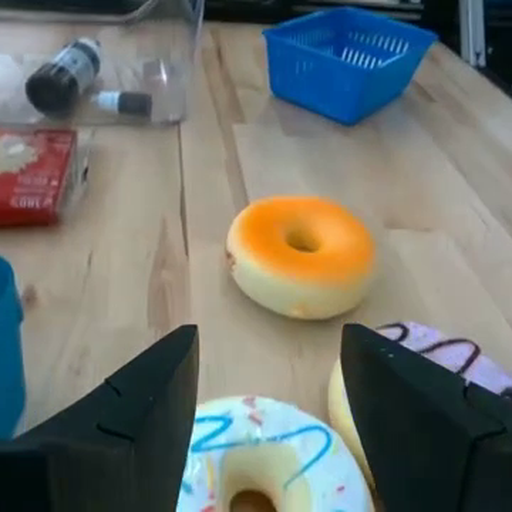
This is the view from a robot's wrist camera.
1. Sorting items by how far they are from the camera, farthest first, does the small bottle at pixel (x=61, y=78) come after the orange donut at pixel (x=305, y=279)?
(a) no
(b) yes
a
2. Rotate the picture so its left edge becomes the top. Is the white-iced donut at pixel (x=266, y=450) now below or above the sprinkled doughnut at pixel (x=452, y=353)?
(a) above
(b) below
a
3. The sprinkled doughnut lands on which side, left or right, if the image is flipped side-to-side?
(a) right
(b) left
b
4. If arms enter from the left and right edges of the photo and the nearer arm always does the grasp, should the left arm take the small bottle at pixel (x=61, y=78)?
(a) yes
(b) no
a
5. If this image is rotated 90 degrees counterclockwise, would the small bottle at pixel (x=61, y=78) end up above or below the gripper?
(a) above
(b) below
b
